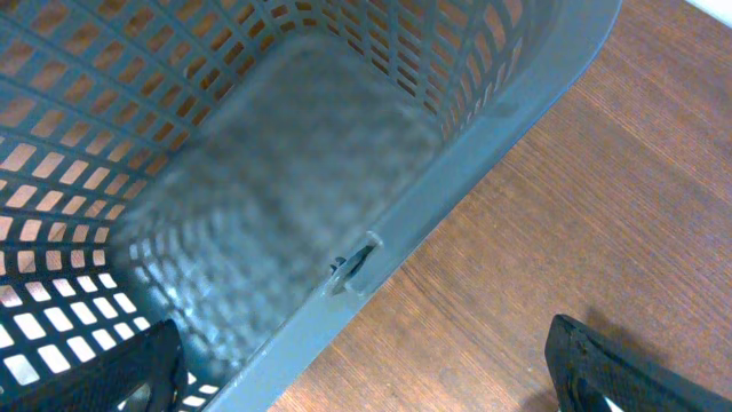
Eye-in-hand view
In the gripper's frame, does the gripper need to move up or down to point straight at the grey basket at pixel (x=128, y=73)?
up
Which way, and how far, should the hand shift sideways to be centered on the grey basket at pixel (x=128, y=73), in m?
0.199 metres left
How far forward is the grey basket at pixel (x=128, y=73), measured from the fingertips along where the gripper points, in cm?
25.2 centimetres
